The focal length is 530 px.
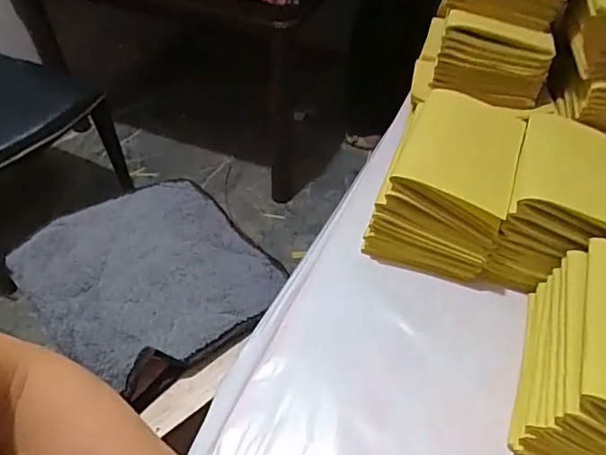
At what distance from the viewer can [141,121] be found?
7.828 feet

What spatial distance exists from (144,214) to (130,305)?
0.172 metres

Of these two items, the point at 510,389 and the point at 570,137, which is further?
the point at 570,137

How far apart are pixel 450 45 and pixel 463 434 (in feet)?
1.328

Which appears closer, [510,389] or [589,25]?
[510,389]

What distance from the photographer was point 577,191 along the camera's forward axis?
618mm

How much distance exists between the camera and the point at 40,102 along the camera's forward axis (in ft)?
4.528

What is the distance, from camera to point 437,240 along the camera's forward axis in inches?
20.45

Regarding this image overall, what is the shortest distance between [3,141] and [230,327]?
999mm

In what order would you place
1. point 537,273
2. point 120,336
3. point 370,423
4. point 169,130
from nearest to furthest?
point 370,423
point 537,273
point 120,336
point 169,130

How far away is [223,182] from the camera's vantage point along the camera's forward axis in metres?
2.064

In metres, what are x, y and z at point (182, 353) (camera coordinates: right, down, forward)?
(-0.157, 0.164, 0.683)

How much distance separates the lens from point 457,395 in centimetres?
46.4

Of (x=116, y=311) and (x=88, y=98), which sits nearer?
(x=116, y=311)

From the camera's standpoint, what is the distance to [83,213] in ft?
2.793

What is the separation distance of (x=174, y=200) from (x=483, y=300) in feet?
1.831

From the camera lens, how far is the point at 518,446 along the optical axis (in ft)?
1.363

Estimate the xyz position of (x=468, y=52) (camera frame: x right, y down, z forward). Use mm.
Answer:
(185, -195, 585)

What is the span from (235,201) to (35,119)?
73.5 centimetres

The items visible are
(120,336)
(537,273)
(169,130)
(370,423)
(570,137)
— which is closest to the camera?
(370,423)

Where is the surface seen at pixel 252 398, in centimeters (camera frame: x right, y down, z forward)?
(-4.3, 14.6, 44.8)

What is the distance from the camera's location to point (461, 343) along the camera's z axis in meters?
0.493

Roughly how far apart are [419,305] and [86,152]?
2.077m
